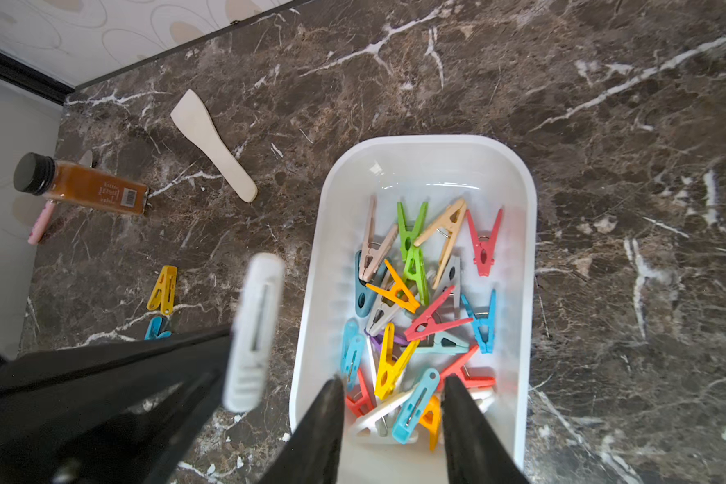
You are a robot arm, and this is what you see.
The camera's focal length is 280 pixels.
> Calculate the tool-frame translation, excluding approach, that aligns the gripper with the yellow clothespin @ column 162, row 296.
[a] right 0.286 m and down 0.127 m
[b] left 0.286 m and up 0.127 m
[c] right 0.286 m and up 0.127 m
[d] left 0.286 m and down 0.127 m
[d]
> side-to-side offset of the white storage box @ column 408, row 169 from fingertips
Right 0.013 m.
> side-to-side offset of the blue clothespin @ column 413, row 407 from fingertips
Right 0.016 m.
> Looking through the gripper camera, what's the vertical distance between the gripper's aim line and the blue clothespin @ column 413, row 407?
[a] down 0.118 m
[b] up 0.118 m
[a]
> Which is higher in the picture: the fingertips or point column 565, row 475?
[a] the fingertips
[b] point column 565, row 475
[a]
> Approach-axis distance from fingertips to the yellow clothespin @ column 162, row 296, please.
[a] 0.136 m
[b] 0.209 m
[b]
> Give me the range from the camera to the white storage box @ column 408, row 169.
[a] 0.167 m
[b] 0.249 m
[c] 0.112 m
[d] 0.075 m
[b]
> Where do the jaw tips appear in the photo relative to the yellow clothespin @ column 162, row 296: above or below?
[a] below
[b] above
[a]
